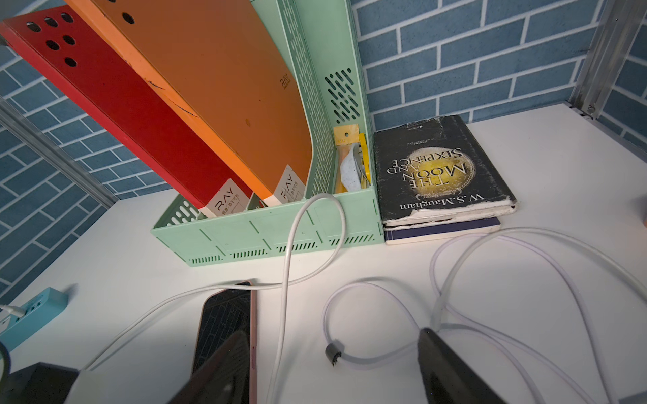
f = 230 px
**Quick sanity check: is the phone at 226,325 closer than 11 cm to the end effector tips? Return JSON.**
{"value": false}

